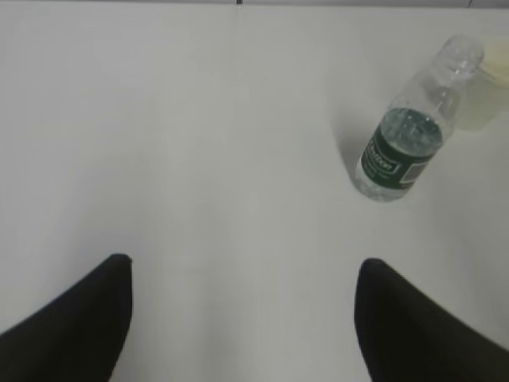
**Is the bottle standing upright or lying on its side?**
The bottle is standing upright.

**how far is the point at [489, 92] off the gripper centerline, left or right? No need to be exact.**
27 centimeters right

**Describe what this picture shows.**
A clear plastic bottle with a dark green label stands on a plain white surface beside a pale yellowish object, with two dark gripper fingers at the bottom of the view.

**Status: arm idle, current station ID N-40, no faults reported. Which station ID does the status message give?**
Station N-40

